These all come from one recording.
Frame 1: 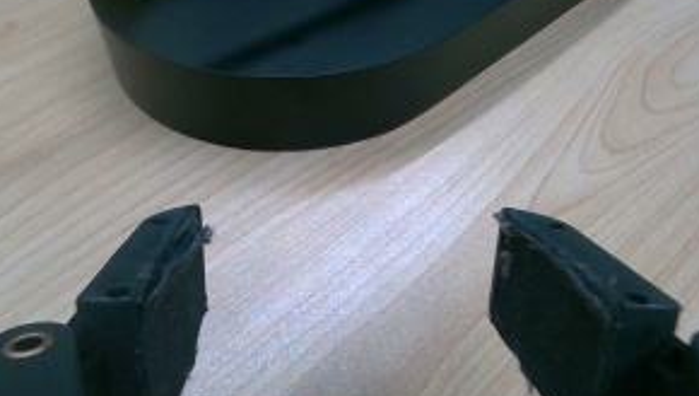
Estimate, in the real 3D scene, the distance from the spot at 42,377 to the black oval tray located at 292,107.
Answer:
12.1 cm.
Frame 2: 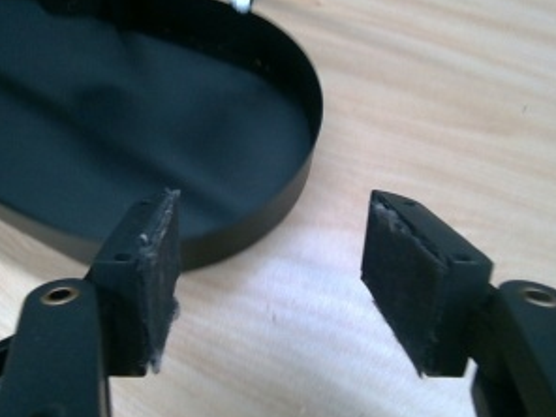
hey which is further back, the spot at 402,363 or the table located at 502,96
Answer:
The table located at 502,96.
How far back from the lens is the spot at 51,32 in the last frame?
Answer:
24.4 cm.
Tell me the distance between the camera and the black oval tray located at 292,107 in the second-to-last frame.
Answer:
16.6 cm.
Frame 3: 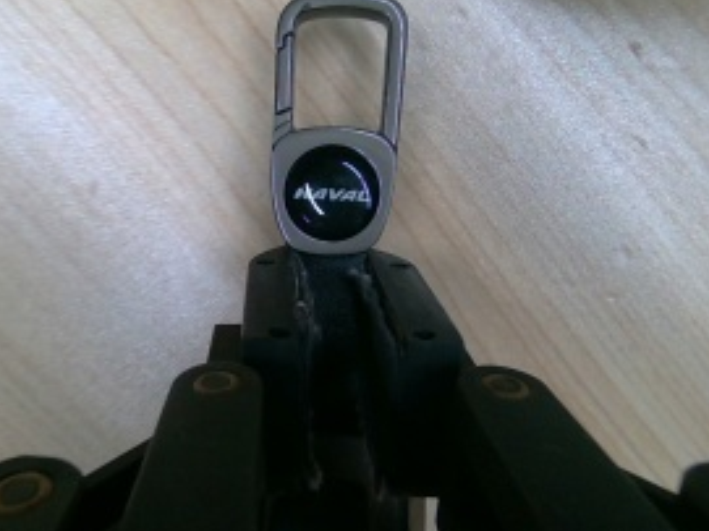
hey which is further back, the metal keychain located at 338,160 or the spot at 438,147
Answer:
The spot at 438,147.
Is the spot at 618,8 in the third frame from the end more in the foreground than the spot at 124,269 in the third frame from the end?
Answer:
Nope.
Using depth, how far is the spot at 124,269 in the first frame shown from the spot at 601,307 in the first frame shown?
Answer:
6.7 cm.
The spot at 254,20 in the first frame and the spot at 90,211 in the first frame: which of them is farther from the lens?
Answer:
The spot at 254,20 in the first frame.
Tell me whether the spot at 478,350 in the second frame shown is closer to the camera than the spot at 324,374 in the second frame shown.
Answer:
Yep.
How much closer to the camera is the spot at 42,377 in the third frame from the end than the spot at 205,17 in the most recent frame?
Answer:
4.5 cm.
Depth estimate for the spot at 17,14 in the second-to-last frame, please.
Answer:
25.1 cm.
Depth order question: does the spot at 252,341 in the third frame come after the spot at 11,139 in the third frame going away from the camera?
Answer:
Nope.
